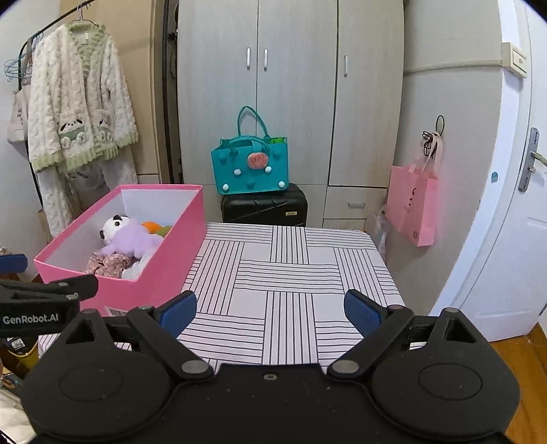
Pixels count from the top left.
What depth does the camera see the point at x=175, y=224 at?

355mm

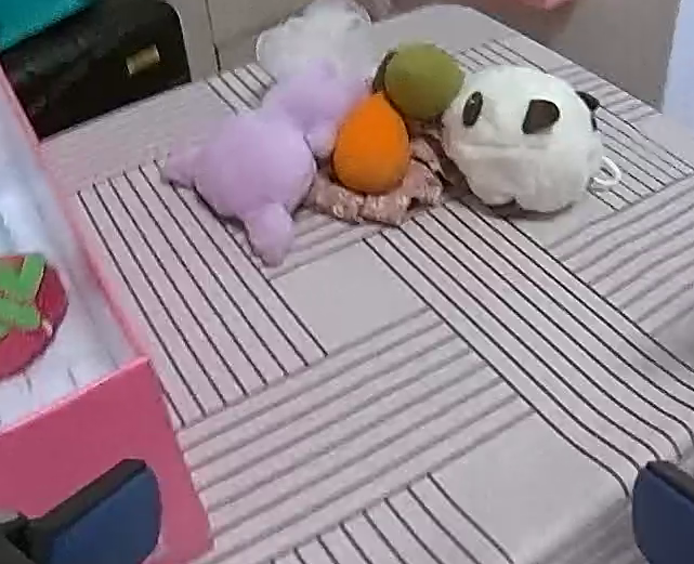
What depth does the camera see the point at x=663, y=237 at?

409mm

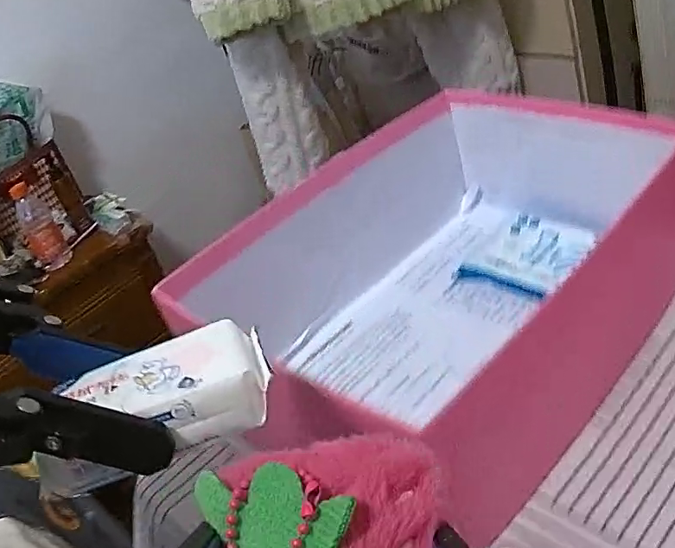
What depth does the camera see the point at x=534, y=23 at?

1206mm

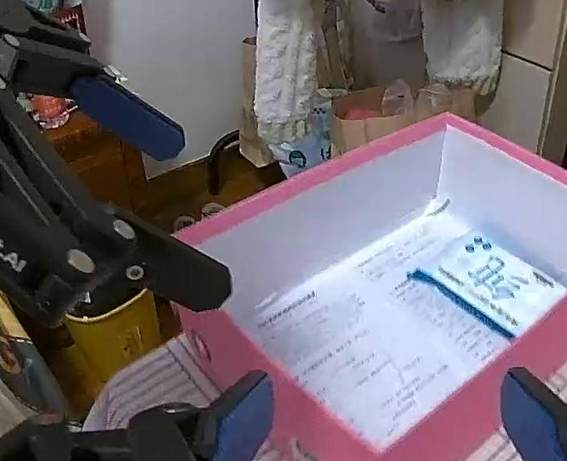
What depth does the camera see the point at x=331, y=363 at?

432mm

